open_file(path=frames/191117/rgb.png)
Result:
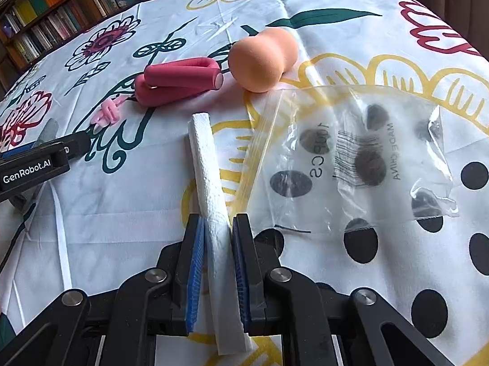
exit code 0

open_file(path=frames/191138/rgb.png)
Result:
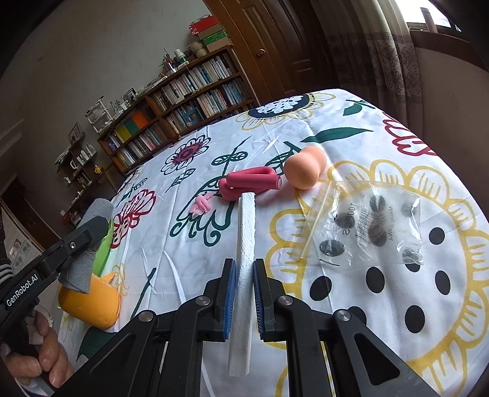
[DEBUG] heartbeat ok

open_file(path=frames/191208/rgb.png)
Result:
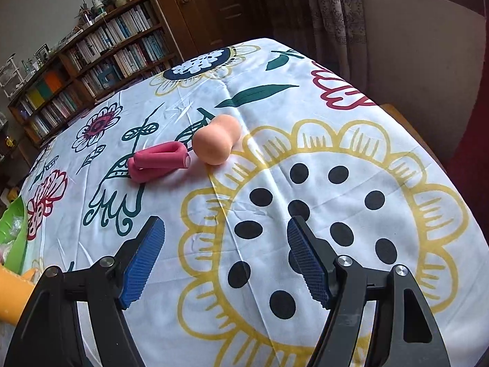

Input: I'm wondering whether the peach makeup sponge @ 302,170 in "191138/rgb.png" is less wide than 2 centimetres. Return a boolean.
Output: False
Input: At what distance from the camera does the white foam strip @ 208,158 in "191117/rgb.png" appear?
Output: Around 15.3 centimetres
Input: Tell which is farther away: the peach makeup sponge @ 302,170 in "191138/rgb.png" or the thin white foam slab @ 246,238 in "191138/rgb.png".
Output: The peach makeup sponge
